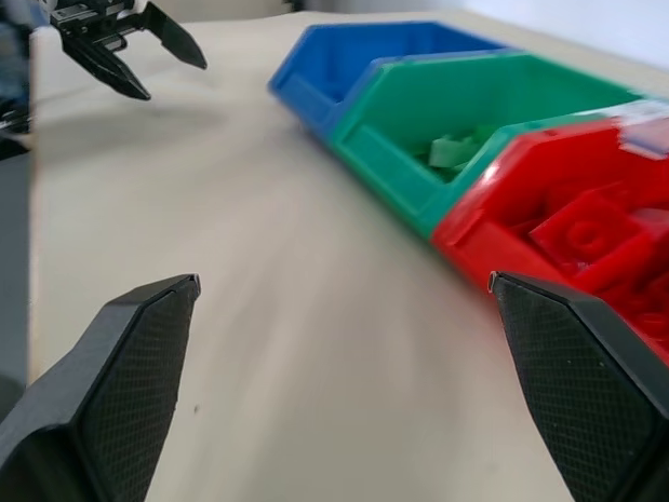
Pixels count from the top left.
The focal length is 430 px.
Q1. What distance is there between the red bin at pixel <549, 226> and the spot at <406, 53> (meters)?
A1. 0.290 meters

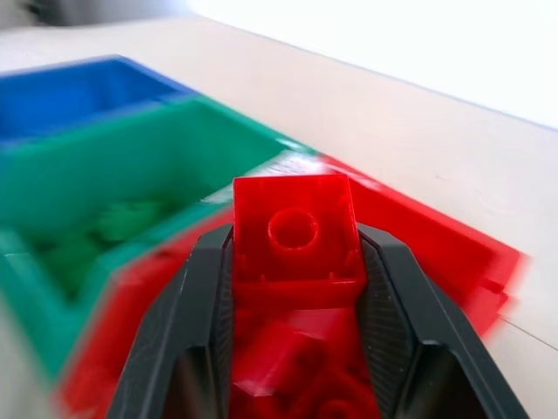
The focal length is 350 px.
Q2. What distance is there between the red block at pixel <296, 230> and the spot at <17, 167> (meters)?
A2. 0.185 meters

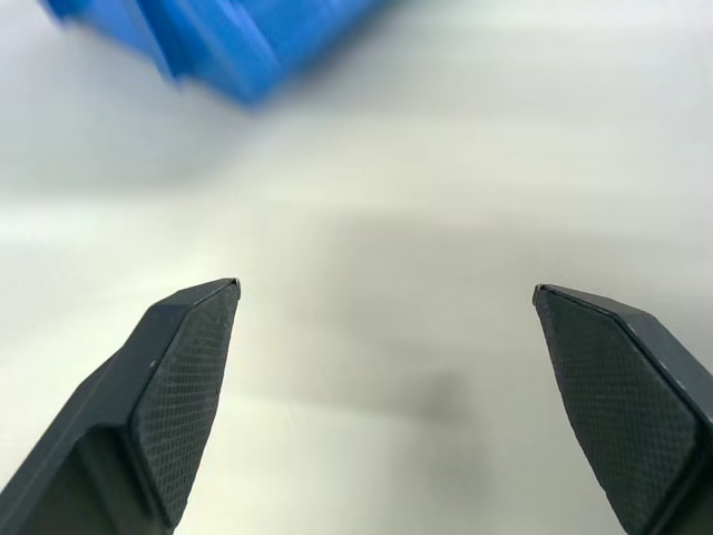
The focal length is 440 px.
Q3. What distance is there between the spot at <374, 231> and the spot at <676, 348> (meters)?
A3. 0.093 meters

